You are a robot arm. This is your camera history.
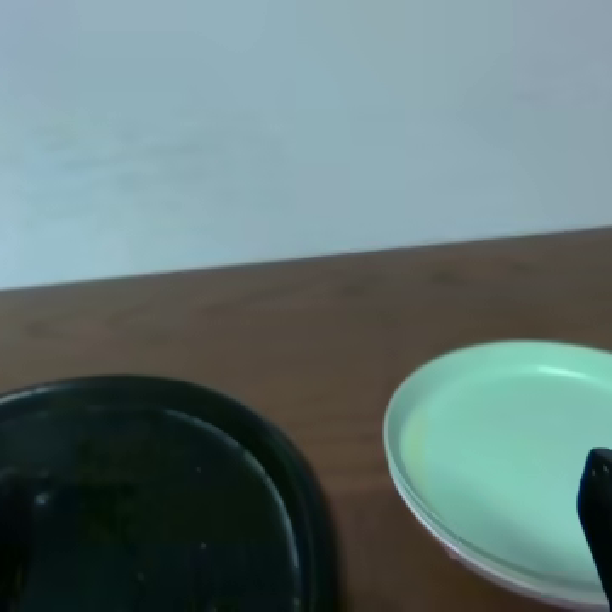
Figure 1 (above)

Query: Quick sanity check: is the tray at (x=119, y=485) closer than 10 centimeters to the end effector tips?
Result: no
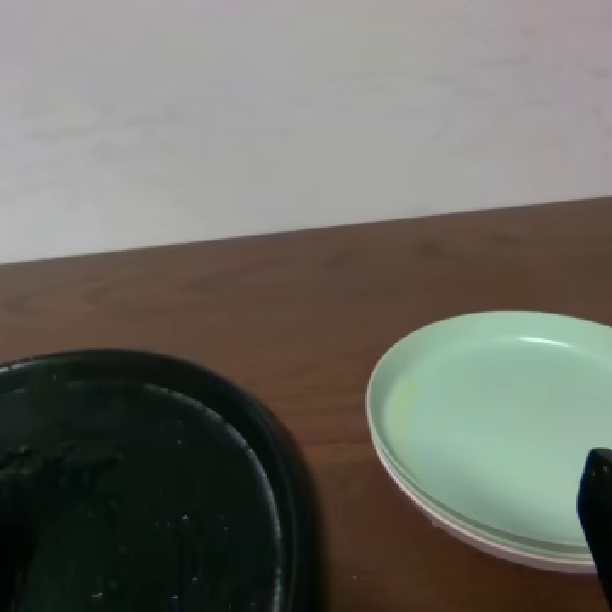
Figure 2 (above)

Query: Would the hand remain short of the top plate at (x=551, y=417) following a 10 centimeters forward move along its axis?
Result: yes
